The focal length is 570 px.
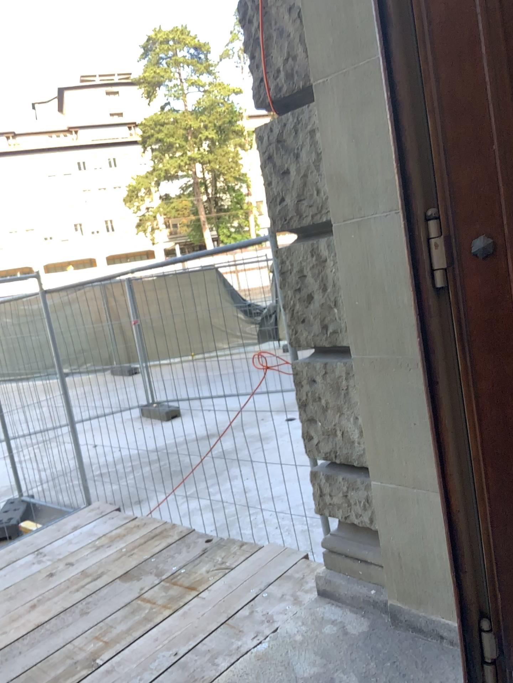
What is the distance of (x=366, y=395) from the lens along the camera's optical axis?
224 cm

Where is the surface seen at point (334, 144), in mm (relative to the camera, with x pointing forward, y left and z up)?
(2113, -291, 703)

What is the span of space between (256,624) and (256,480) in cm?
249

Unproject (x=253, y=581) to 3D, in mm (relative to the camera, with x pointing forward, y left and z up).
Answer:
(2861, 7, -1241)

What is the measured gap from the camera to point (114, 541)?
3586 millimetres

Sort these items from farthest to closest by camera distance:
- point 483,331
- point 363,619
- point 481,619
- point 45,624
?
point 45,624 > point 363,619 > point 481,619 > point 483,331

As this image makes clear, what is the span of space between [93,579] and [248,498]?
1709 mm

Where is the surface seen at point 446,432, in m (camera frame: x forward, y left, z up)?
(1.78, -0.60, -0.31)

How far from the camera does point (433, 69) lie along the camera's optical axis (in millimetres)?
1606

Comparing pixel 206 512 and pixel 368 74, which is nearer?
pixel 368 74

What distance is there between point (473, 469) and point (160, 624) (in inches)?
65.8

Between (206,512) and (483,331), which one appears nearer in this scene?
(483,331)

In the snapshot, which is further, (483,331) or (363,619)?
(363,619)

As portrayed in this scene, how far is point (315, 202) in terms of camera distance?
2295mm

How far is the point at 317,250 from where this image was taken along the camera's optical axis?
7.70ft

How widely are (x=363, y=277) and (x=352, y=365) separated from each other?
0.38 meters

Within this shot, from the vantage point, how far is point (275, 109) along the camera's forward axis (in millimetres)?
2297

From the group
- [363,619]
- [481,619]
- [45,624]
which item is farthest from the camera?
[45,624]

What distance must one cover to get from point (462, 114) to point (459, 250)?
1.24ft

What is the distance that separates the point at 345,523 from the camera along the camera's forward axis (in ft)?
8.28

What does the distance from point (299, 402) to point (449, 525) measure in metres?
0.82

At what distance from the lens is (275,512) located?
429cm

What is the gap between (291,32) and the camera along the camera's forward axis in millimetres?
2178
